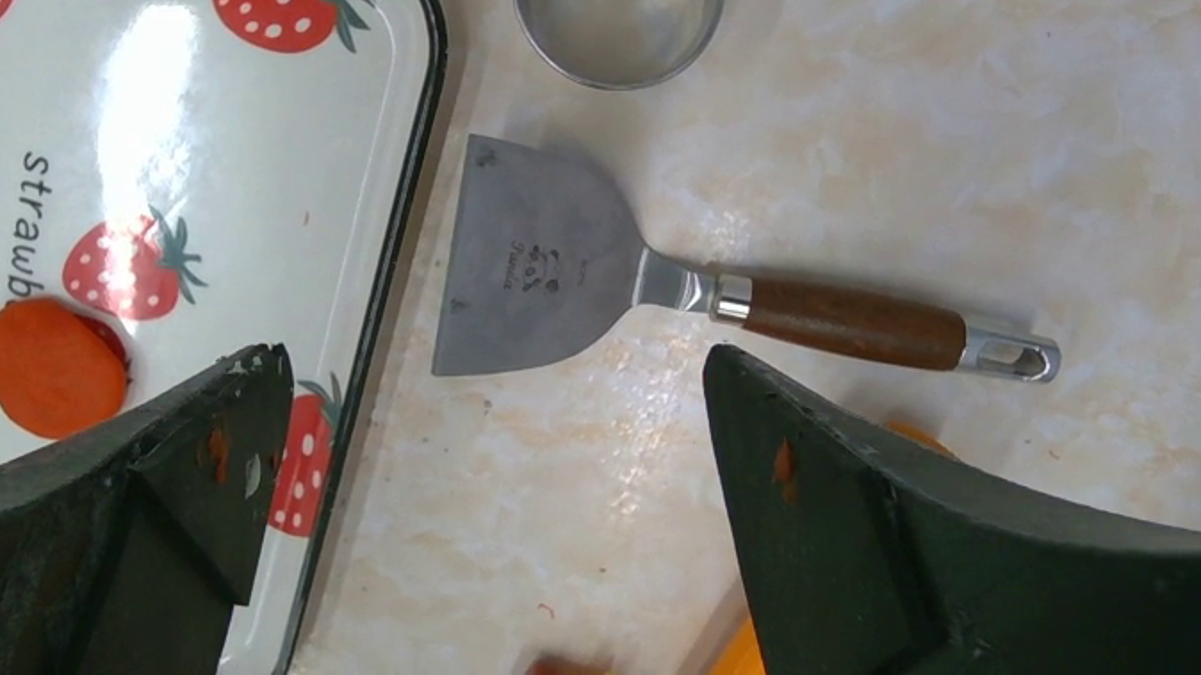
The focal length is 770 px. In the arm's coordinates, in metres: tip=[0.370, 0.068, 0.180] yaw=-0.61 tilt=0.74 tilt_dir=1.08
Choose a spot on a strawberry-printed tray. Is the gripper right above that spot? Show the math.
Strawberry-printed tray: pixel (114, 77)
Where the gripper would land: (539, 255)
Error right in the picture: about -0.177 m
Error up in the picture: about 0.067 m
Picture right, in the arm's axes = (cos(yaw), sin(yaw)) = (cos(-0.61), sin(-0.61)) = (0.820, -0.573)
Picture up, in the arm's axes = (-sin(yaw), cos(yaw)) = (0.573, 0.820)
Move = error right * picture right + error up * picture up = -0.177 * (0.820, -0.573) + 0.067 * (0.573, 0.820) = (-0.107, 0.156) m
Goal = tip + move = (0.370, 0.068) + (-0.107, 0.156) = (0.263, 0.224) m
Length of the move = sqrt((-0.107)^2 + 0.156^2) = 0.189 m
Lined up (within 0.02 m)? 0.189 >= 0.02, so no
